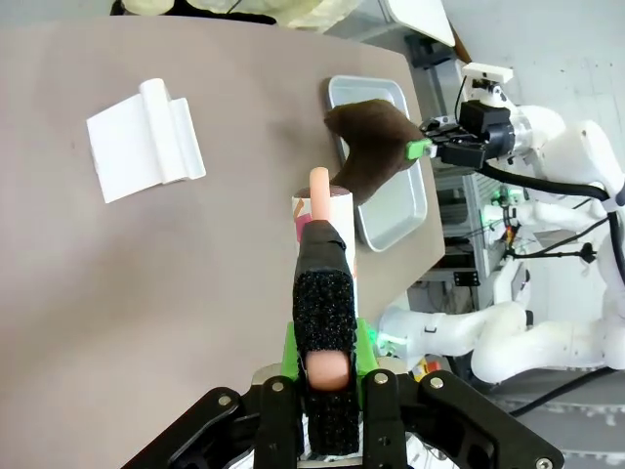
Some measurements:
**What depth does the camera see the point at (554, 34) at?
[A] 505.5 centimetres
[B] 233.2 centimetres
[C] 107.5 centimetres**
B

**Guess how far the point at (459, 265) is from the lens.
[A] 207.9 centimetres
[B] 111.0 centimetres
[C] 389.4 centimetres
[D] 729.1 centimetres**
A

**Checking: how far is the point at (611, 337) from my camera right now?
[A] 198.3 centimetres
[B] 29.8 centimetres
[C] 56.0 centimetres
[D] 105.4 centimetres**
C

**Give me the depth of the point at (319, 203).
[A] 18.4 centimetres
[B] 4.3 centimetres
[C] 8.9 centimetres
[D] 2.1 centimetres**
A

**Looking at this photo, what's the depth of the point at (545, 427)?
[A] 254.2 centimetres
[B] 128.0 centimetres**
A

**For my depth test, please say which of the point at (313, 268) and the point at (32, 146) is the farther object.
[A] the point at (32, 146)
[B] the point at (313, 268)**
A

